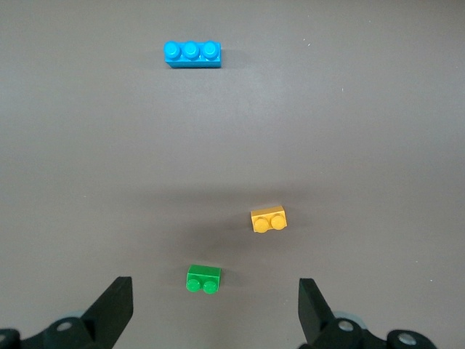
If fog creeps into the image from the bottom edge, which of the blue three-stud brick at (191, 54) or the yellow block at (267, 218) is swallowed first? the yellow block
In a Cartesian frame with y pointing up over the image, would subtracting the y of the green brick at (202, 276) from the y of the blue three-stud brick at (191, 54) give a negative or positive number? positive
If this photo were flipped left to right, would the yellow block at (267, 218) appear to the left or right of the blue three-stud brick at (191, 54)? left
